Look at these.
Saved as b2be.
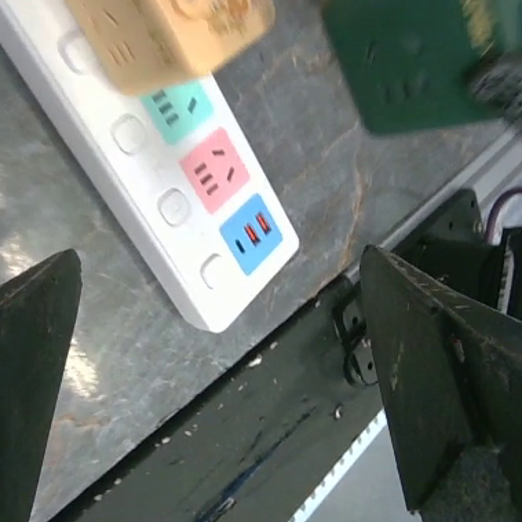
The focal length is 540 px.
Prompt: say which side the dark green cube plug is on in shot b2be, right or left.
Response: right

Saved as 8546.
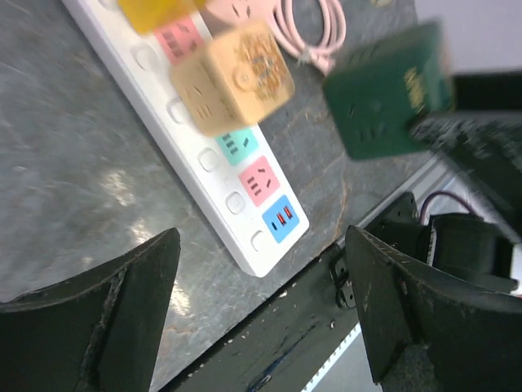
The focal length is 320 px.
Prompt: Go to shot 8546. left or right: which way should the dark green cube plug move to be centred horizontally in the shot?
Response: left

